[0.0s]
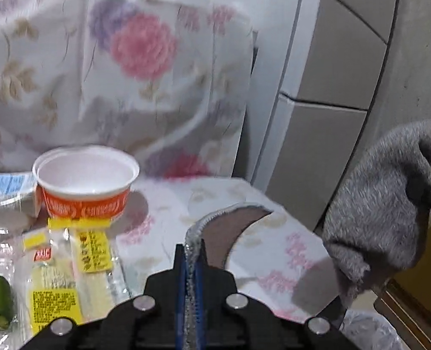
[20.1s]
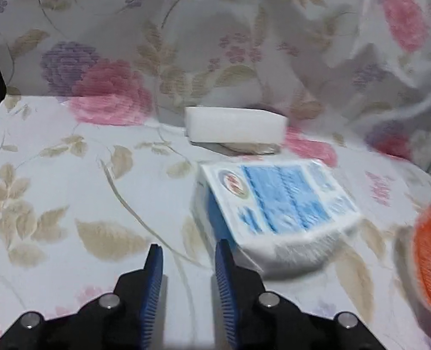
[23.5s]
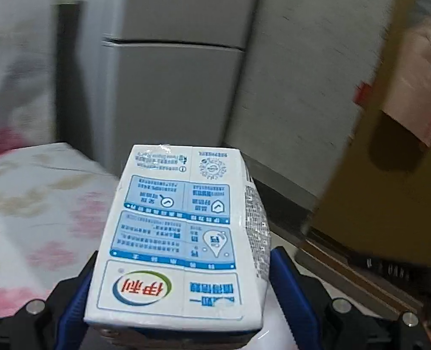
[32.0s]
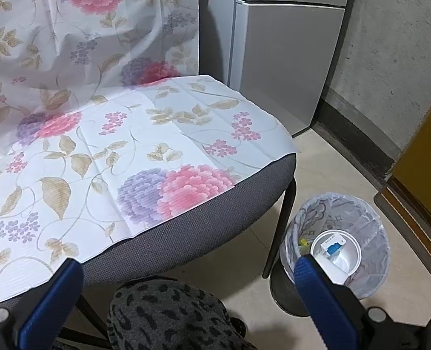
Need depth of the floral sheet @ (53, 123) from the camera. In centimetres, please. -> ~43.9 cm
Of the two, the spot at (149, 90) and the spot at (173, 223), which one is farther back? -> The spot at (149, 90)
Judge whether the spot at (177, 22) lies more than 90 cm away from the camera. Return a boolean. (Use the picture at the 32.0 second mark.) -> False
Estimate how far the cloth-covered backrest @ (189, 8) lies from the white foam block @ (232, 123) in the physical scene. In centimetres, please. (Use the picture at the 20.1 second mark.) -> ~13.0 cm
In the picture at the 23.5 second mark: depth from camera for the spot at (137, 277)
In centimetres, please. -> ~8.0 cm
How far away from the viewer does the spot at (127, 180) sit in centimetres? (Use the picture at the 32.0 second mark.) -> ~34.9 cm
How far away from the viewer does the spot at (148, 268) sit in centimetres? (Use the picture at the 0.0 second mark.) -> ~29.0 cm
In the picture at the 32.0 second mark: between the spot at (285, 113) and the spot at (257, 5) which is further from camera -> The spot at (285, 113)
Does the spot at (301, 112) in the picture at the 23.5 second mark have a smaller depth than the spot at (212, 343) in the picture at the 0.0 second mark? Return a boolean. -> False
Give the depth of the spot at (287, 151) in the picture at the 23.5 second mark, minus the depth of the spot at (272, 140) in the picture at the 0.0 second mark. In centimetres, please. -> 33.1 cm
